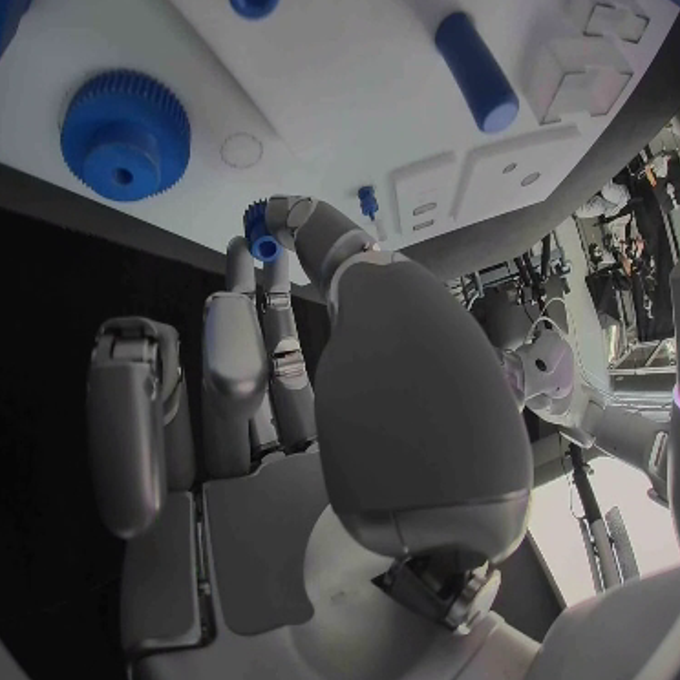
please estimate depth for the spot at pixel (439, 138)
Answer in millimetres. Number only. 132
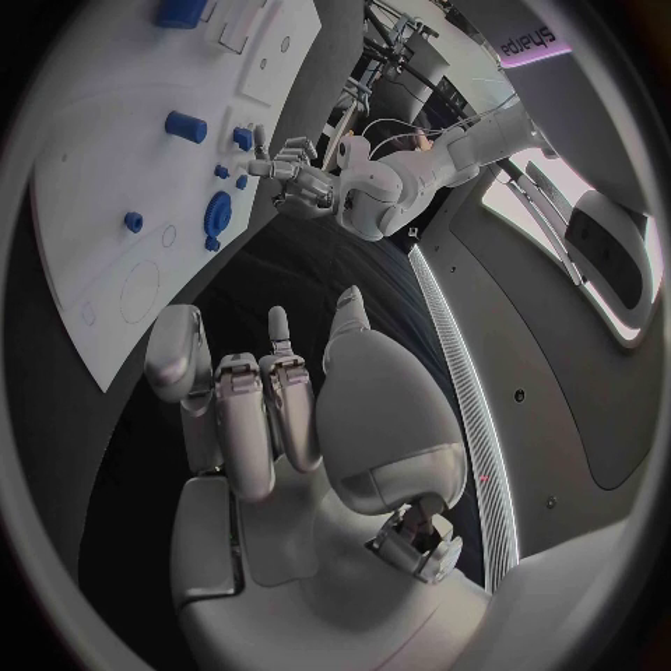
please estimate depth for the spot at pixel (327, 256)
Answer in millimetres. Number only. 1249
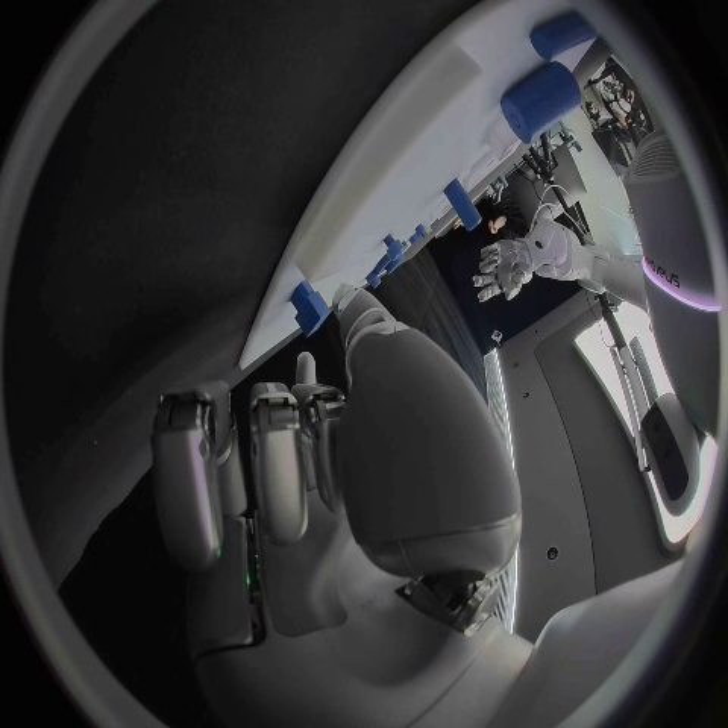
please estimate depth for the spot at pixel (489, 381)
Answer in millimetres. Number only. 2370
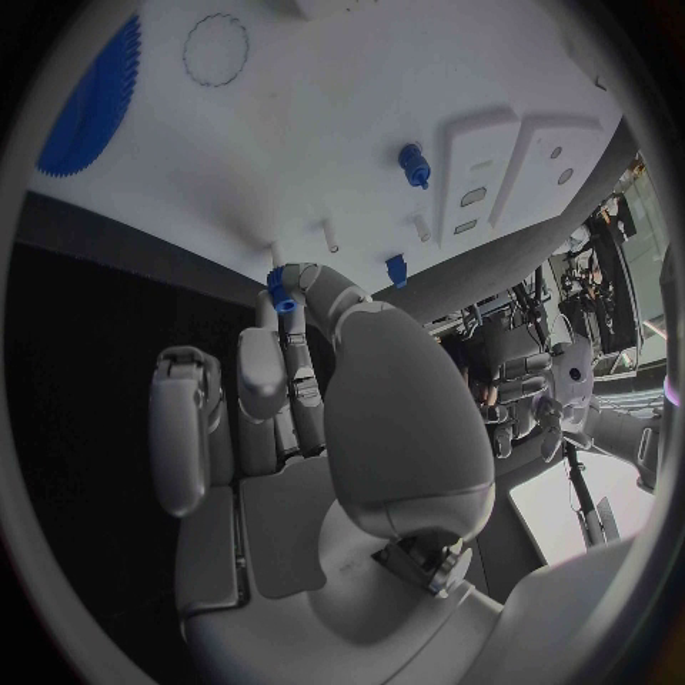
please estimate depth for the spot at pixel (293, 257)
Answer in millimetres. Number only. 141
